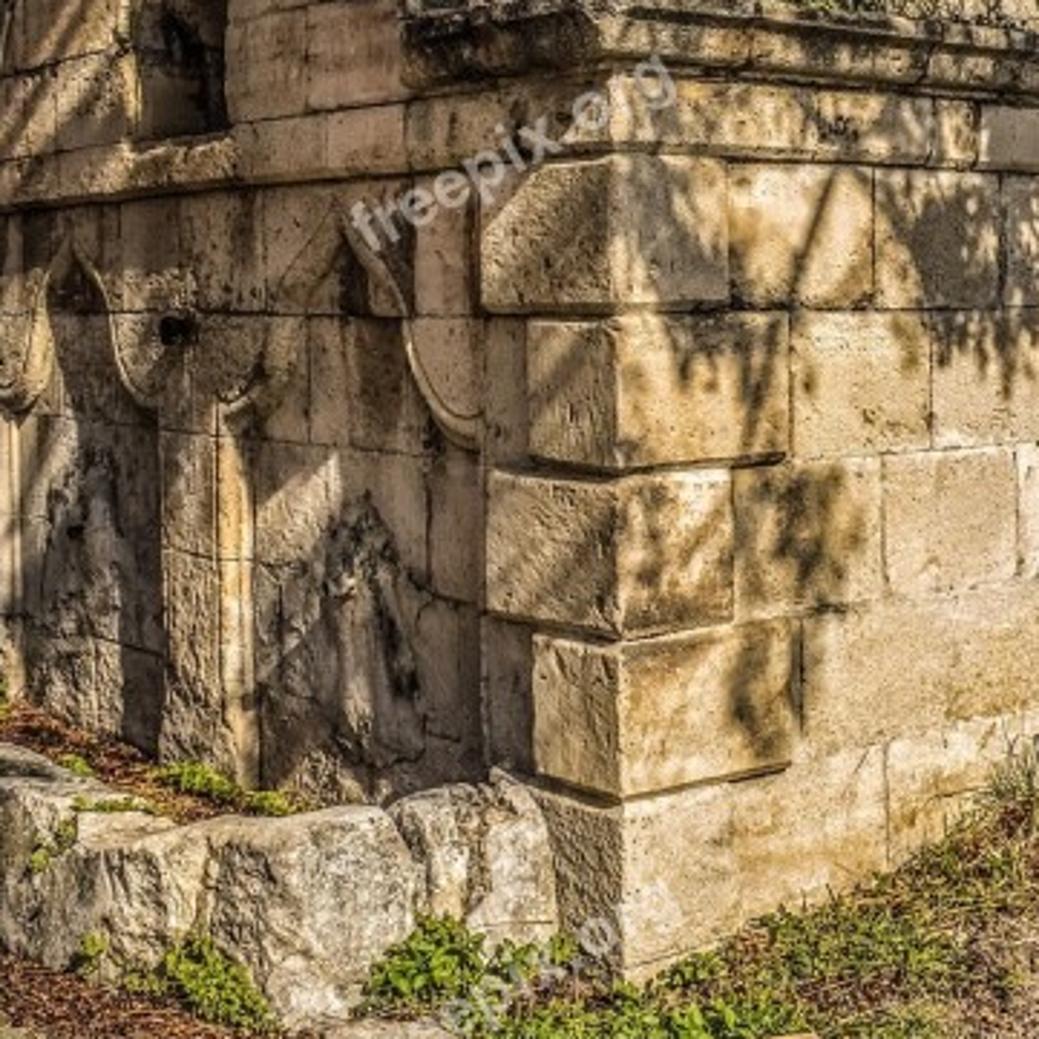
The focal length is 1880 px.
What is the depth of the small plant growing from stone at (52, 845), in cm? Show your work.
Endpoints: (26, 867), (79, 817)
Physical span ≈ 18.7 cm
Span in pixels = √((79 − 26)² + (867 − 817)²) = 73 px
Distance from the camera = focal length × physical span / span in pixels = 1880 × 18.7 / 73 = 481.6 cm
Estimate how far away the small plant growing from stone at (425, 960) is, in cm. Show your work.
Endpoints: (370, 969), (486, 968)
Physical span ≈ 26.5 cm
Span in pixels = √((486 − 370)² + (969 − 968)²) = 116 px
Distance from the camera = focal length × physical span / span in pixels = 1880 × 26.5 / 116 = 429.5 cm
